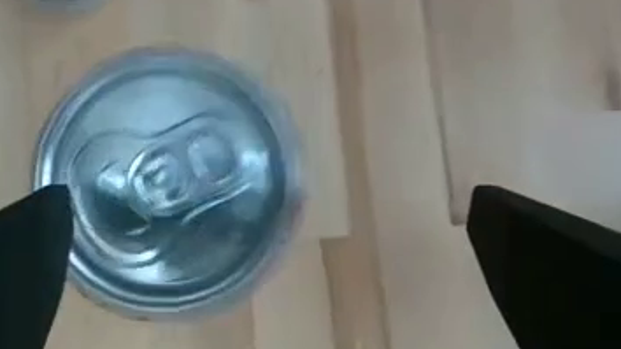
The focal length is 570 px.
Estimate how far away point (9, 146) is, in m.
0.238
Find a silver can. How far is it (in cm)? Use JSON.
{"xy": [167, 146], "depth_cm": 12.1}
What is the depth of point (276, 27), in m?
0.251
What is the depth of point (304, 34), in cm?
25.2
